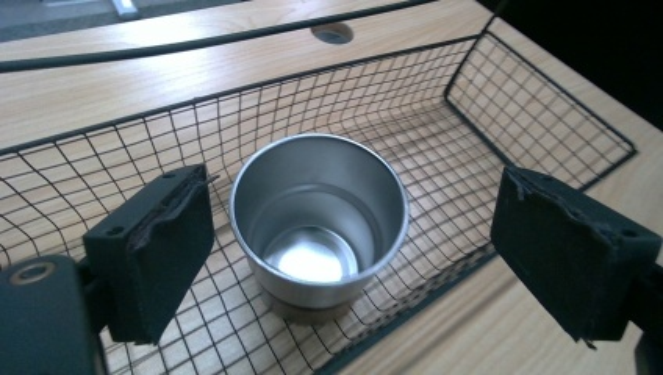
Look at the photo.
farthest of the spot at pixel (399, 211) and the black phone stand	Not found
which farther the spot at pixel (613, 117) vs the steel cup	spot at pixel (613, 117)
